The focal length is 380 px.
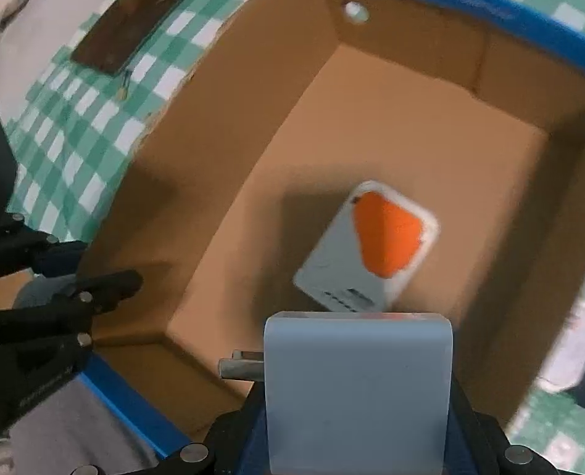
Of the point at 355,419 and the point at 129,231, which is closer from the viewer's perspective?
the point at 355,419

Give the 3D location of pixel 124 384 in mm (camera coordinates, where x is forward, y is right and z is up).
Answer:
(199, -103, -82)

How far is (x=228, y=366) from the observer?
0.113 meters

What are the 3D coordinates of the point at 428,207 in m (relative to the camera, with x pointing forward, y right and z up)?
(0.253, 0.093, 0.022)

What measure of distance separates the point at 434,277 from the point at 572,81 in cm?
16.1

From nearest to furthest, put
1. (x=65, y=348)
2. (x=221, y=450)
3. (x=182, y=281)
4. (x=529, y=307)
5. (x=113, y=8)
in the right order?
(x=221, y=450)
(x=65, y=348)
(x=529, y=307)
(x=182, y=281)
(x=113, y=8)

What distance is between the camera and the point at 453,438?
0.262 feet

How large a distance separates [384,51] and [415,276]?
0.183 m

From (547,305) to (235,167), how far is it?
227 millimetres

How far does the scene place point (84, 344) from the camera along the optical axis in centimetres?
14.6

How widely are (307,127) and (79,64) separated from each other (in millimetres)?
394

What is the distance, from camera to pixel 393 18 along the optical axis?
9.18 inches

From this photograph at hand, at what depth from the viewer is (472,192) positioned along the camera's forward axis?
0.806ft

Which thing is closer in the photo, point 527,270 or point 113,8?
point 527,270

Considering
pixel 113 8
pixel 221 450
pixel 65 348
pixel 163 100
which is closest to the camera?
pixel 221 450

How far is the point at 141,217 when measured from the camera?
0.738 ft

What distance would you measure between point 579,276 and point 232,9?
0.402 metres

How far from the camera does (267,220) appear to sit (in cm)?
28.9

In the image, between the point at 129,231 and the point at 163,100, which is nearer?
the point at 129,231

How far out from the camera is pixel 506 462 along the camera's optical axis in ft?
0.199

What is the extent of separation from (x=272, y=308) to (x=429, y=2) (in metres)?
0.236

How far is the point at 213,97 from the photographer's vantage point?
0.753 feet

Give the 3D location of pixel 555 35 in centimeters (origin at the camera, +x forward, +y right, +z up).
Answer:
(15.2, 13.5, 11.9)
